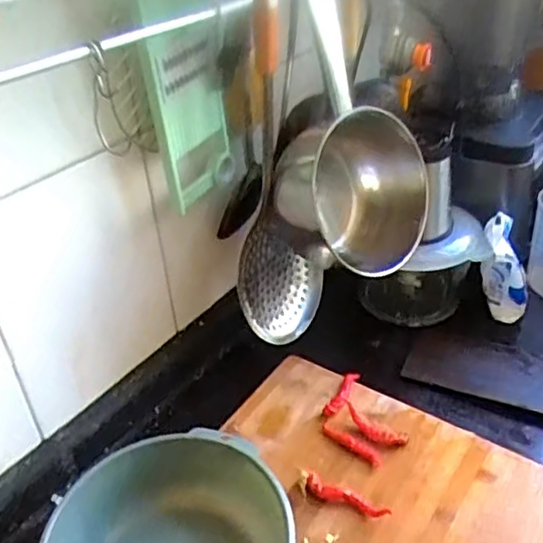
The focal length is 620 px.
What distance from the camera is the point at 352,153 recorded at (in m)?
0.72

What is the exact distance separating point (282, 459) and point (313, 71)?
42.3 centimetres

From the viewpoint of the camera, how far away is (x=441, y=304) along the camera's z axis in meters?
0.86

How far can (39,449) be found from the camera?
0.65 m

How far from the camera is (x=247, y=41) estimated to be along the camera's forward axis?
58.7 cm

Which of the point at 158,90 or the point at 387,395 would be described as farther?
the point at 387,395

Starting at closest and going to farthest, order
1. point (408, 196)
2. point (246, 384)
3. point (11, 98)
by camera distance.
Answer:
point (11, 98) → point (408, 196) → point (246, 384)

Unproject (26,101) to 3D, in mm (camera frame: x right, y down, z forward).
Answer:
(-203, -140, 504)

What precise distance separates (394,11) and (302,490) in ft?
1.98

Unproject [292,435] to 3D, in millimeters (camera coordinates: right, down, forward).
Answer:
(24, 184, 706)

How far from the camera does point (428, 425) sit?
0.70 metres

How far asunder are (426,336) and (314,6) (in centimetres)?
45.2

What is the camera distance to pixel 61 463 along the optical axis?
0.67 m

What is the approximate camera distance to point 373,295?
34.17 inches

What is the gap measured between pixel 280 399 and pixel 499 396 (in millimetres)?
258

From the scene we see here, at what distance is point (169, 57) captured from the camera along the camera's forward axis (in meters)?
0.57

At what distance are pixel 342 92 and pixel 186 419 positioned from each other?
44.7 centimetres

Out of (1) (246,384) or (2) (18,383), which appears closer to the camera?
(2) (18,383)

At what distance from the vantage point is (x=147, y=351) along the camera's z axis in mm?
753

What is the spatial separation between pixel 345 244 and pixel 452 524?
1.031 ft

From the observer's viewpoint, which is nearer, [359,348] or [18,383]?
[18,383]

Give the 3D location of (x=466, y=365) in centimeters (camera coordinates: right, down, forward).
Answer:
(24.7, 11.9, 79.2)

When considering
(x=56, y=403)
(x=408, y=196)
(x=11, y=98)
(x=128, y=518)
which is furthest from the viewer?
(x=408, y=196)
